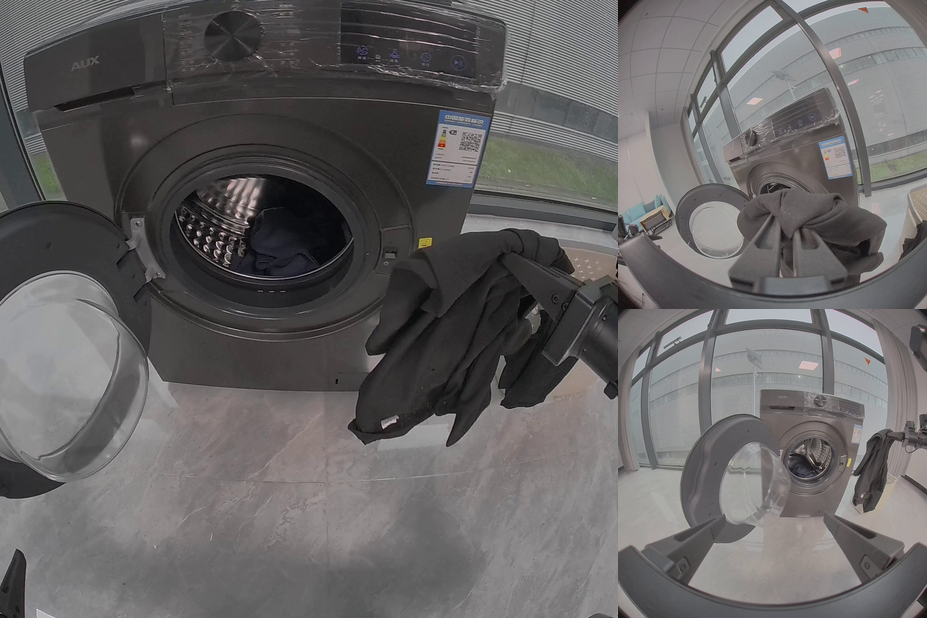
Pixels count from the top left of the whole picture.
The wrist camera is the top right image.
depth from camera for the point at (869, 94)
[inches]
Close to 22 in.
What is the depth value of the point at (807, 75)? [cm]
It's roughly 83 cm from the lens.
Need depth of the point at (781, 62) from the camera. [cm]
Roughly 94 cm from the viewpoint.
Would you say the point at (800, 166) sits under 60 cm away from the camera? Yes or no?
yes
